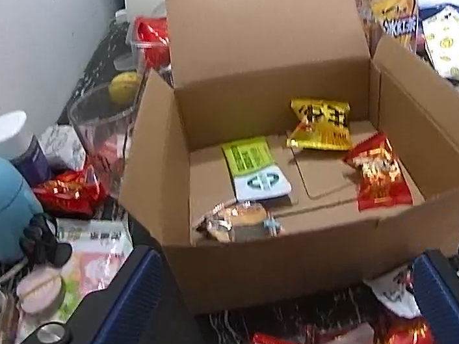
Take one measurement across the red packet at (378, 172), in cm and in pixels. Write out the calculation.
Real size ≈ 4.6 cm
Edges: (357, 179), (400, 166)
Apparent size = √((400 − 357)² + (179 − 166)²) = 45 px
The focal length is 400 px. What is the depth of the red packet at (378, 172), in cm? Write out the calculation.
Distance from the camera = focal length × real size ÷ apparent size = 400 × 4.6 ÷ 45 = 40.9 cm
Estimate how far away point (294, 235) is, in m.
0.25
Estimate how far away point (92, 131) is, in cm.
35.4
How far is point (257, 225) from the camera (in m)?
0.34
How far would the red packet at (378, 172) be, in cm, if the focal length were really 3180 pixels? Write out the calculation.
Distance from the camera = focal length × real size ÷ apparent size = 3180 × 4.6 ÷ 45 = 325.1 cm
